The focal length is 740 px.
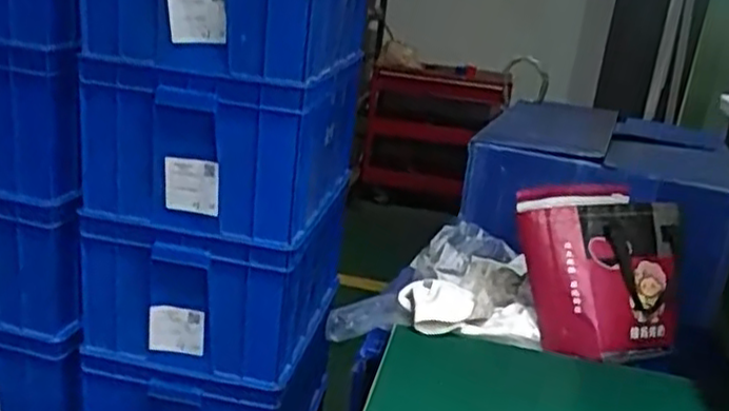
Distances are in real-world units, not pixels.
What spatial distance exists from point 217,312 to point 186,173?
0.878 feet

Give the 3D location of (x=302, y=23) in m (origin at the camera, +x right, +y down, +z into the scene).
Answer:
(-0.104, -0.307, 1.241)

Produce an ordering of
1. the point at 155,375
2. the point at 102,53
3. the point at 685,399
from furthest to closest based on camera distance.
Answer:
the point at 155,375 > the point at 102,53 > the point at 685,399

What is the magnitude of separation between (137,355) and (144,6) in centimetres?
64.0

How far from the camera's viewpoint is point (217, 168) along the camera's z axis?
4.104 feet

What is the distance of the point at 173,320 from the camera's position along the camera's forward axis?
4.466 feet

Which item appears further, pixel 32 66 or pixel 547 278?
pixel 32 66

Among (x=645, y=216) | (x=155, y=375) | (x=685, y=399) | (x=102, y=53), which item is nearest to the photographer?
(x=685, y=399)

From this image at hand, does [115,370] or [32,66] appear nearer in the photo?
[32,66]

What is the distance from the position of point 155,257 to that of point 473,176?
0.667 metres

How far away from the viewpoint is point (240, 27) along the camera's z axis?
47.26 inches

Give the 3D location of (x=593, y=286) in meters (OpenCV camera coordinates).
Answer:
(0.331, 0.117, 1.064)

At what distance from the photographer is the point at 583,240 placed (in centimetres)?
105.1

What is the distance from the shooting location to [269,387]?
137.3 centimetres

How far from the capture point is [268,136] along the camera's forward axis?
1.244 meters

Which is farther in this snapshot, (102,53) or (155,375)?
(155,375)

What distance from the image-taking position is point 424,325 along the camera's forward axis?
105.6 cm

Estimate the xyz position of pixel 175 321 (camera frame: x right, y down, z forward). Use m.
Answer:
(-0.350, 0.216, 1.362)

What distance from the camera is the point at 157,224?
1.300 metres

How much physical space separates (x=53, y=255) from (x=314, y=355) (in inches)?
28.78

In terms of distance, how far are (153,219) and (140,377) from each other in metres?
0.327

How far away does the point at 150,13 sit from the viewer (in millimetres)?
1212

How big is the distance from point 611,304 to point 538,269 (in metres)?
0.118
